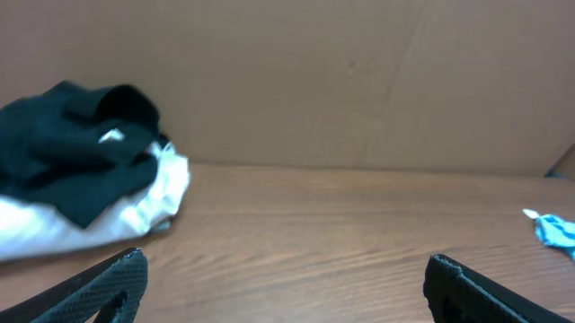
**Along the tool's pointing axis, how far past the tip is the black cloth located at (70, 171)?**
~0.232 metres

**The black cloth, relative to the gripper: left side or right side?**
left

